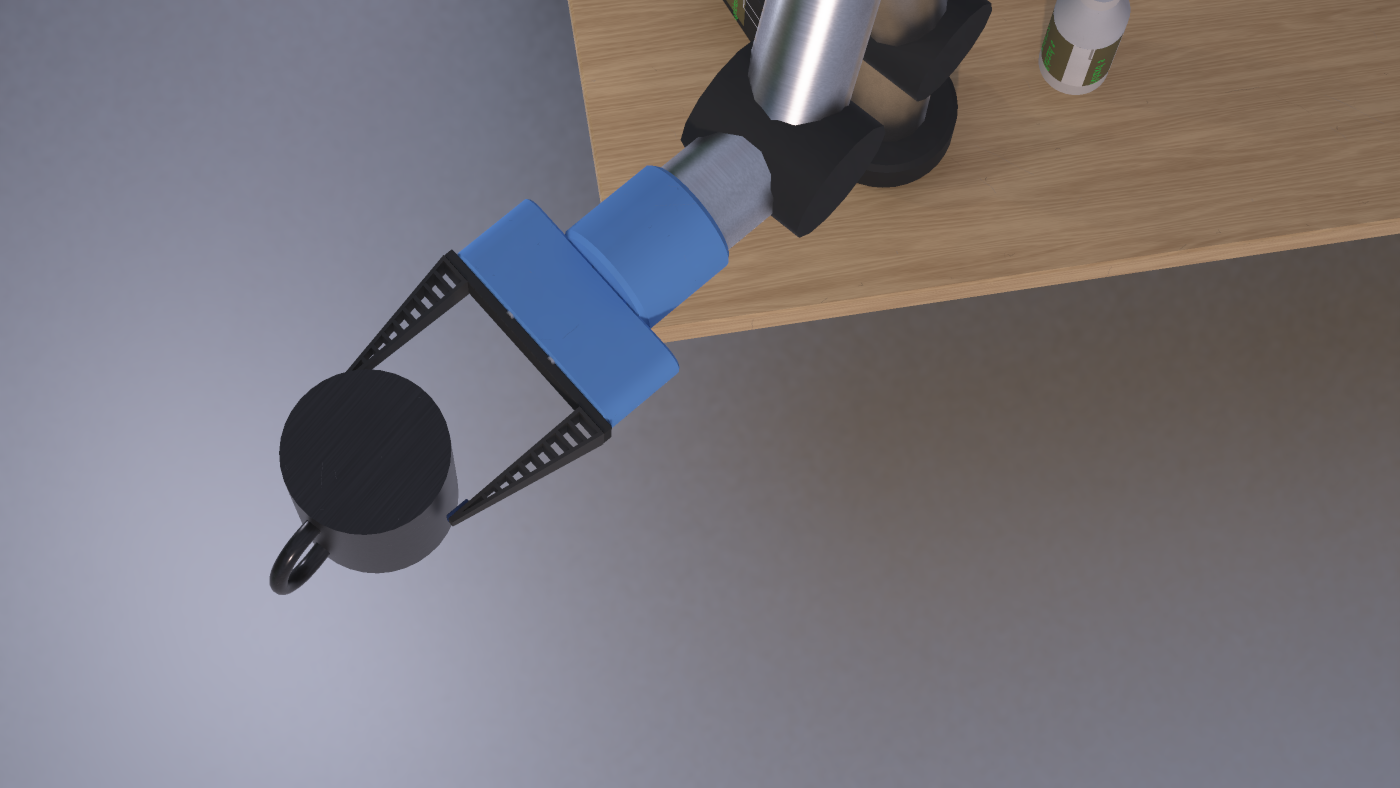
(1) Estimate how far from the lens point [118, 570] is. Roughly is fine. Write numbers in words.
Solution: two hundred forty-seven centimetres
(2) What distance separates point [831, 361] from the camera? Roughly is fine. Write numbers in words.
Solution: two hundred fifty-five centimetres
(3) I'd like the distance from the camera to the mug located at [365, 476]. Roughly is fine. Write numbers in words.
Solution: one hundred thirty-five centimetres
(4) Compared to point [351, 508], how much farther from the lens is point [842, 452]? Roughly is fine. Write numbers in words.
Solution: one hundred seventeen centimetres
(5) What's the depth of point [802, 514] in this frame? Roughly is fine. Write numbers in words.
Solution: two hundred fifty centimetres
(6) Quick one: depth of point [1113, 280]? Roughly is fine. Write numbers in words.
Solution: two hundred fifty-eight centimetres
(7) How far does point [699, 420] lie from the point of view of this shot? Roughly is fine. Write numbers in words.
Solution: two hundred fifty-three centimetres
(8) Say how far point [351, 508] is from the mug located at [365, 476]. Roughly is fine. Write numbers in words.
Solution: two centimetres
